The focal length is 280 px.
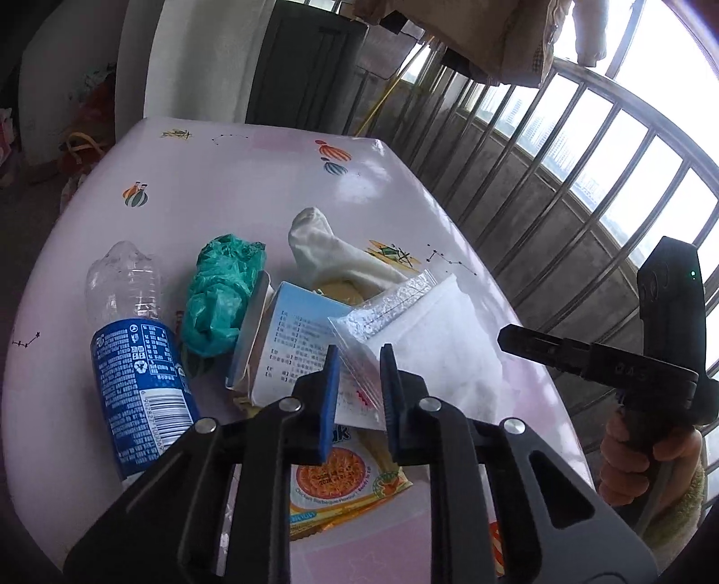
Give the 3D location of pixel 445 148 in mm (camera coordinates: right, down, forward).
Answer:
(443, -710, 1256)

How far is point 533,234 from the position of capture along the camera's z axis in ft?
2.796

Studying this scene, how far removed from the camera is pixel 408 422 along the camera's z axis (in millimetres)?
74

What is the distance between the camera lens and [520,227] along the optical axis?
91.5 centimetres

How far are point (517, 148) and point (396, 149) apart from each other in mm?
916

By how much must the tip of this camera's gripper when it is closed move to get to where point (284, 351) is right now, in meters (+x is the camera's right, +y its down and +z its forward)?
(-0.040, 0.000, 0.009)

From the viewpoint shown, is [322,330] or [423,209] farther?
[423,209]

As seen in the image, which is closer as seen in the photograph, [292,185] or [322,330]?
[322,330]

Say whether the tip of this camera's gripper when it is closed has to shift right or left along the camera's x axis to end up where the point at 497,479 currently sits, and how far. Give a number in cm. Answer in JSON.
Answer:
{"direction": "right", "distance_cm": 3.8}

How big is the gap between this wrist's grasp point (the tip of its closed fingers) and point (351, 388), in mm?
24

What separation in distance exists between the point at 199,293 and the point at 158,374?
0.063m

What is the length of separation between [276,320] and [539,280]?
3.081 ft

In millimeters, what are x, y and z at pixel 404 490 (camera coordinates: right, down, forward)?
(32, 148, 158)

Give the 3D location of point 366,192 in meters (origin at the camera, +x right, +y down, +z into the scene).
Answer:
(0.011, -0.144, 0.408)

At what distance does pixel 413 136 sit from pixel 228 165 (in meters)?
1.441

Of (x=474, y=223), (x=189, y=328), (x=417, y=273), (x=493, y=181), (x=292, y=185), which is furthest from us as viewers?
(x=474, y=223)

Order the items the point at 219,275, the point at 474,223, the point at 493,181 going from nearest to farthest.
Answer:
the point at 219,275 → the point at 493,181 → the point at 474,223

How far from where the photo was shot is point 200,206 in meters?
0.270

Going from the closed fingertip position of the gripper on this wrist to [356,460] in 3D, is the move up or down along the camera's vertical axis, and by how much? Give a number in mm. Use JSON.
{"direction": "down", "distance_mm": 80}

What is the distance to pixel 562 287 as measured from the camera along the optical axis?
0.758 m

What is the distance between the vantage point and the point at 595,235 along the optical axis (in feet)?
2.073

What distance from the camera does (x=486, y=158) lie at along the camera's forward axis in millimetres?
1024

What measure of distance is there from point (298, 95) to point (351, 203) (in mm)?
704

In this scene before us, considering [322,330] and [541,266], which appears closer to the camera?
[322,330]

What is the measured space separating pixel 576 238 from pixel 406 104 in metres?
1.288

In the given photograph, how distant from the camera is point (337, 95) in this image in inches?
32.06

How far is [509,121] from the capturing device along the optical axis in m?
0.876
